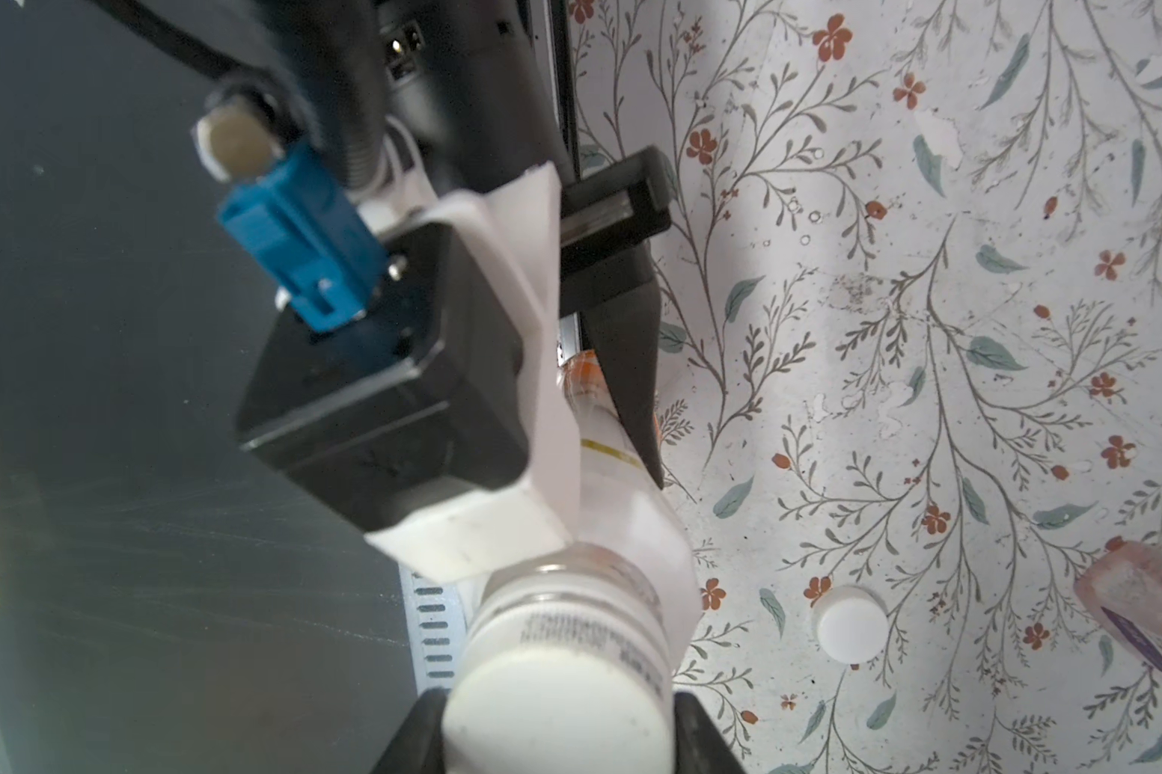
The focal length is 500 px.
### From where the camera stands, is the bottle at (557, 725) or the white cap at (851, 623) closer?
It looks like the bottle is nearer.

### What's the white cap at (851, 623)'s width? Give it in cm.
About 4.2cm across.

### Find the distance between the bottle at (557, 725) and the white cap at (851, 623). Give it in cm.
About 27.7cm.

